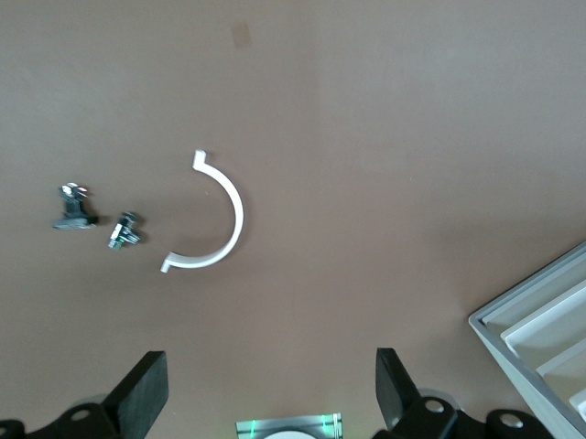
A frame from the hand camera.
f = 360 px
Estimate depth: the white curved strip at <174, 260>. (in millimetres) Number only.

553

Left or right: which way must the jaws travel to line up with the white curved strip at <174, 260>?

left

